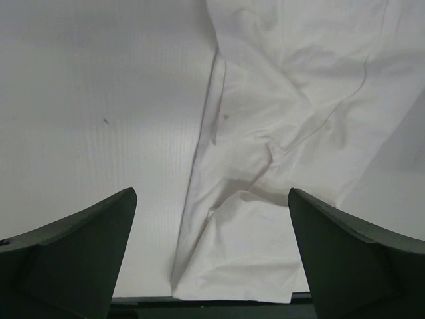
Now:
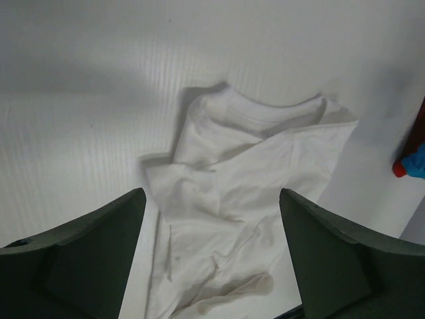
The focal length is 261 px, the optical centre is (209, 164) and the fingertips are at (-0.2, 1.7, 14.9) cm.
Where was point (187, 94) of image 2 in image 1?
out of view
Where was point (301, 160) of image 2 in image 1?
[402, 22]
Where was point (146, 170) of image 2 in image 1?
out of view
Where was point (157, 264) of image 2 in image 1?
[205, 127]
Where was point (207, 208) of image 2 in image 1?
[267, 56]
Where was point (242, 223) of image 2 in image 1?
[308, 103]
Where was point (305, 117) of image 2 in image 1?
out of view
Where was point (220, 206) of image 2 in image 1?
[284, 64]
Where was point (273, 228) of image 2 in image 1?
[348, 121]
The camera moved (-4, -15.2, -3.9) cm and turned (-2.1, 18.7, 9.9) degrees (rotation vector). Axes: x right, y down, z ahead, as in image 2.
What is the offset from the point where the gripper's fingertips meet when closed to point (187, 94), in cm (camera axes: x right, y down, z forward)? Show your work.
In image 1: out of view, so can't triangulate
Depth ≈ 22.3 cm
Right of the camera = (x - centre x) · depth / focal length = (187 - 209) · 22.3 / 261 = -1.9 cm
Down from the camera = (y - centre y) · depth / focal length = (94 - 164) · 22.3 / 261 = -6.0 cm
Offset = (right, down, depth) - fingertips = (-1.9, -6.0, 22.3) - (-0.2, 1.7, 14.9) = (-1.7, -7.7, 7.4) cm
If I closed now, would that point be between the fingertips? no
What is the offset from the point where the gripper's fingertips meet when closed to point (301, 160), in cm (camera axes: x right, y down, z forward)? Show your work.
In image 1: (402, 22)
Lens distortion: small
Corrected for the turn = (402, 22) rotated by (2.1, -18.7, -9.9) degrees = (273, 11)
Shift in y = 11 - 160 = -149 px
Pixels from centre = 11 - 164 = -153 px
Depth = (focal length · move down - pixels from centre · move ahead) / shift = (261 · (-15.2) - (-153) · (-3.9)) / (-149) = (-3967.2 - 596.7) / (-149) = -4563.9 / (-149) = 30.6 cm
Right of the camera ≈ 11.0 cm
Down from the camera ≈ -0.4 cm
Offset = (right, down, depth) - fingertips = (11.0, -0.4, 30.6) - (-0.2, 1.7, 14.9) = (11.2, -2.1, 15.7) cm
If I closed now, would that point be between the fingertips? no
